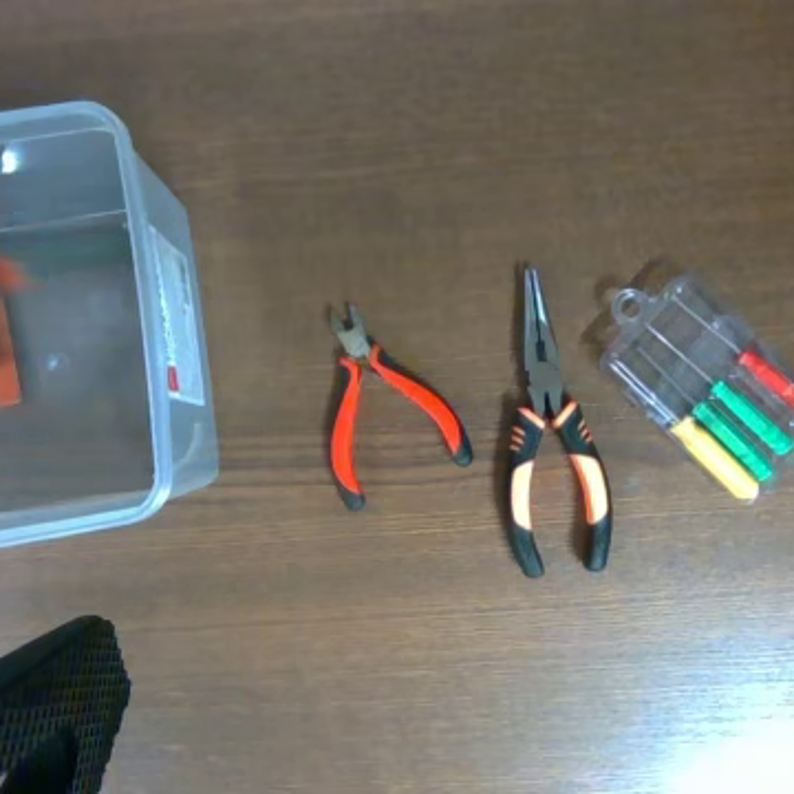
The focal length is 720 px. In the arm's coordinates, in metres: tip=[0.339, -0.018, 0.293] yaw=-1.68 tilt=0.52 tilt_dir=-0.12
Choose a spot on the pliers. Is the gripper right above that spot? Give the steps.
Pliers: at (362, 349)
Spot straight below the gripper: (463, 507)
Error right in the image ~ -0.057 m
Error up in the image ~ 0.086 m
Image right, in the arm's axes = (cos(yaw), sin(yaw)) = (cos(-1.68), sin(-1.68)) = (-0.109, -0.994)
Image up, in the arm's axes = (-sin(yaw), cos(yaw)) = (0.994, -0.109)
Move = error right * image right + error up * image up = -0.057 * (-0.109, -0.994) + 0.086 * (0.994, -0.109) = (0.092, 0.047) m
Target = tip + move = (0.339, -0.018) + (0.092, 0.047) = (0.431, 0.029) m
Distance to move = sqrt(0.092**2 + 0.047**2) = 0.103 m
Lined up (within 0.02 m)? 0.103 >= 0.02, so no
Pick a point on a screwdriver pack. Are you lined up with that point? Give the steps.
Screwdriver pack: at (715, 389)
Spot straight below the gripper: (463, 507)
Error right in the image ~ 0.139 m
Error up in the image ~ 0.066 m
Image right, in the arm's axes = (cos(yaw), sin(yaw)) = (cos(-1.68), sin(-1.68)) = (-0.109, -0.994)
Image up, in the arm's axes = (-sin(yaw), cos(yaw)) = (0.994, -0.109)
Move = error right * image right + error up * image up = 0.139 * (-0.109, -0.994) + 0.066 * (0.994, -0.109) = (0.050, -0.145) m
Target = tip + move = (0.339, -0.018) + (0.050, -0.145) = (0.389, -0.163) m
Distance to move = sqrt(0.050**2 + (-0.145)**2) = 0.153 m
Lined up (within 0.02 m)? 0.153 >= 0.02, so no
